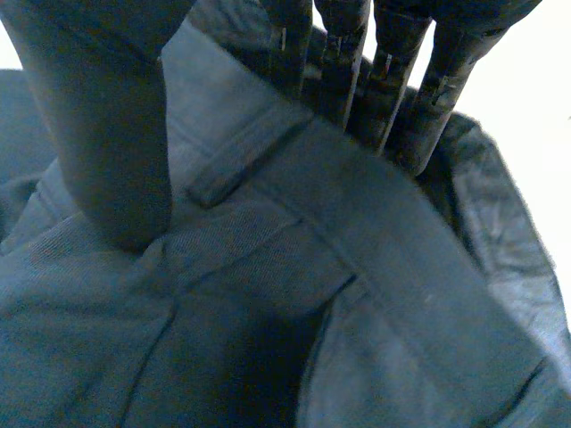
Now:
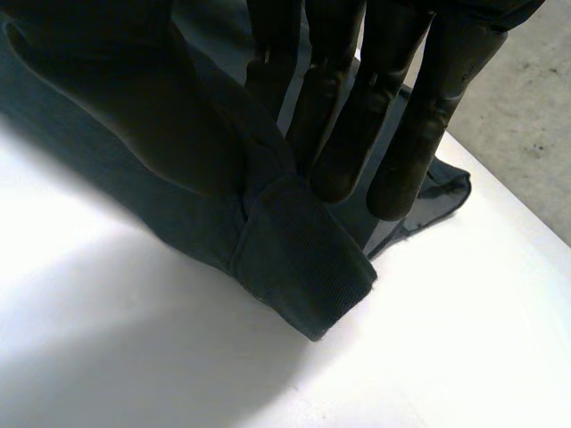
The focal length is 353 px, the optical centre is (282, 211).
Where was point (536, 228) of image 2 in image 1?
out of view
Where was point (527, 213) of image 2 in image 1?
out of view
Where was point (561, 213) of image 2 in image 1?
out of view
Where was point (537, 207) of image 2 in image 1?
out of view
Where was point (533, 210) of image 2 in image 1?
out of view
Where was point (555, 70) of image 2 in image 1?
out of view
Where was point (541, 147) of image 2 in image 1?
out of view
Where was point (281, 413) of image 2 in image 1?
out of view
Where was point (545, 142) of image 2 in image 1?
out of view
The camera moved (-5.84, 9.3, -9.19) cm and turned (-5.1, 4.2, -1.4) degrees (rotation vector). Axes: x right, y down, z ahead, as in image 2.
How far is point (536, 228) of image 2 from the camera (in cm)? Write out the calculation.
Match in image 1: out of view, so can't triangulate
Depth by eye ≈ 50.9 cm
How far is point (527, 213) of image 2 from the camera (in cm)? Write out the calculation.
Match in image 1: out of view, so can't triangulate
Depth by eye ≈ 55.0 cm
